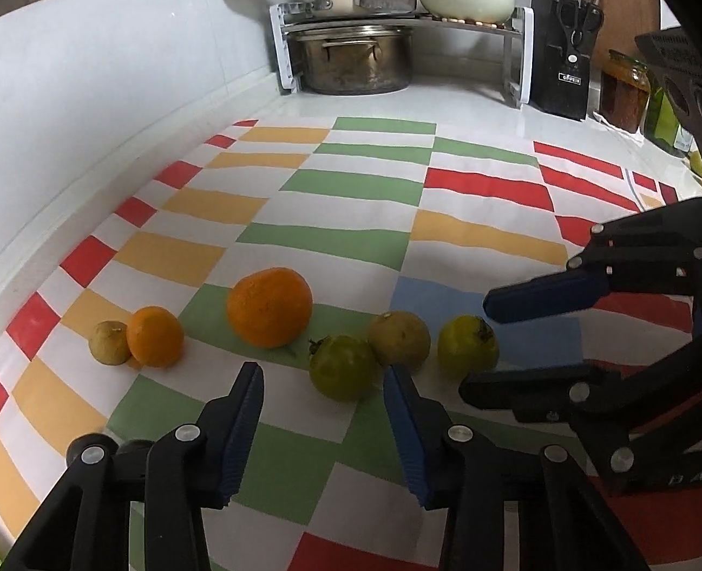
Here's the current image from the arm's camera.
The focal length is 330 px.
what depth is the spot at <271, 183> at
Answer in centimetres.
27.1 centimetres
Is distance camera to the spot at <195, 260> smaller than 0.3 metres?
yes
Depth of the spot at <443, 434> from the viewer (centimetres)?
7.6 centimetres
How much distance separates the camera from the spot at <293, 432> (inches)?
5.1 inches
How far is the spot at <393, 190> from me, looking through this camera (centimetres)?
25.0 centimetres
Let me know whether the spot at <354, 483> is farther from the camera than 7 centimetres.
yes
